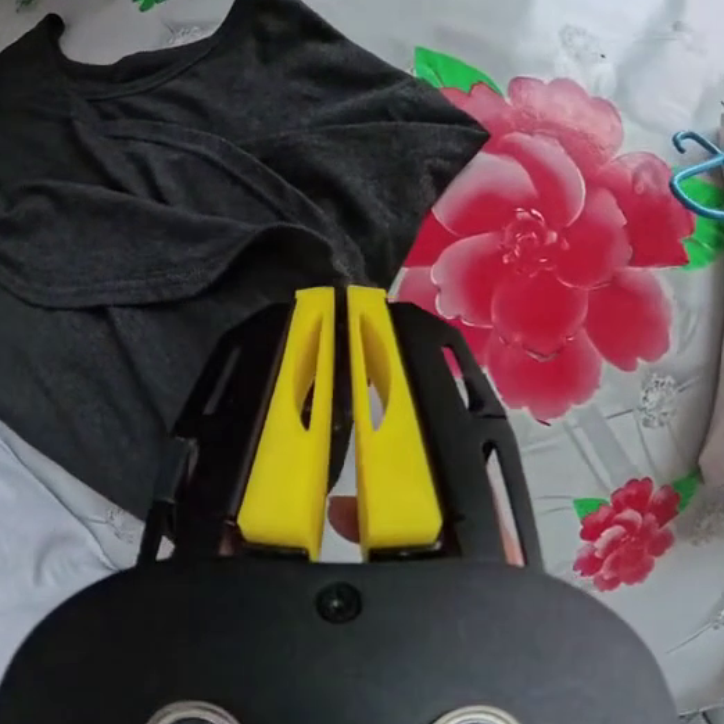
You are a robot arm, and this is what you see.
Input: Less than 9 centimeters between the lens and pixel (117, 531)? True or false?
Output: False.
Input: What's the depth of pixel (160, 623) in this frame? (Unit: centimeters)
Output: 4.4
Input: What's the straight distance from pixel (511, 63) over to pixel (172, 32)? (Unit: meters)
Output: 0.252
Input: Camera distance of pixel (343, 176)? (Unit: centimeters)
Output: 19.3
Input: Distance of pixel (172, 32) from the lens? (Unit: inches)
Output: 8.0
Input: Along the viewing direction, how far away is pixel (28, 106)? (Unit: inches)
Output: 8.3
